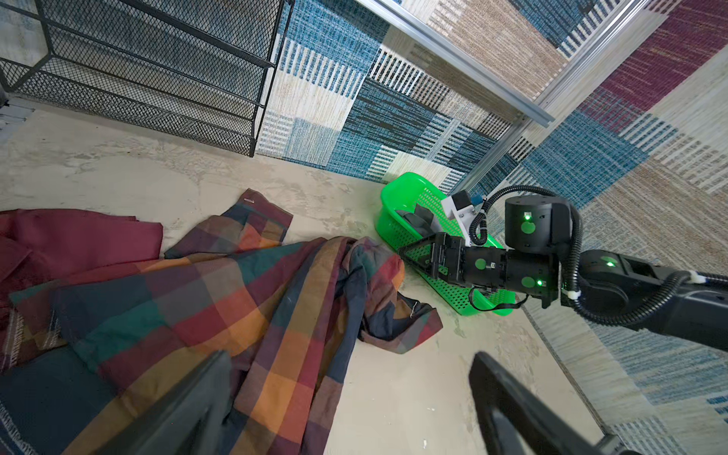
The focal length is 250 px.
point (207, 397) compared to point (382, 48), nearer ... point (207, 397)
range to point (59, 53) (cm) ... 41.5
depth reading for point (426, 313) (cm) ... 43.6
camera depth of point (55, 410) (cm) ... 23.0
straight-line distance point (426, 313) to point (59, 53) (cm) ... 72.9
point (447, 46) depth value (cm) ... 53.5
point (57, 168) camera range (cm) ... 39.2
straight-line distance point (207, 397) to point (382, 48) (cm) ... 65.5
